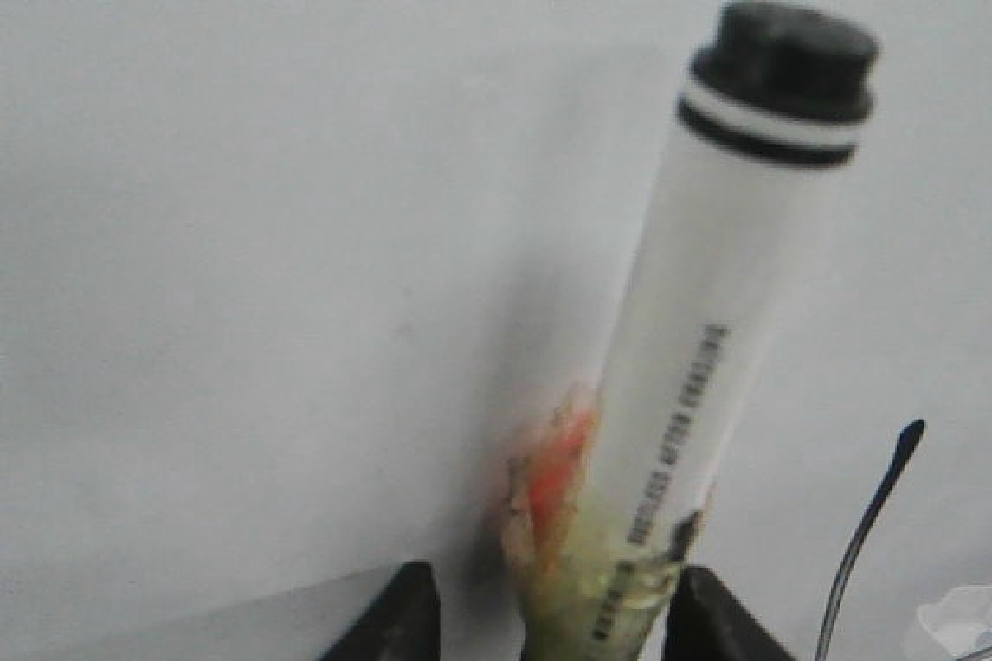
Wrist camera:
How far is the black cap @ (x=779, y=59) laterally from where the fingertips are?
right by 1.7 centimetres
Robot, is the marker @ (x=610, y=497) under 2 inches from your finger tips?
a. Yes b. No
a
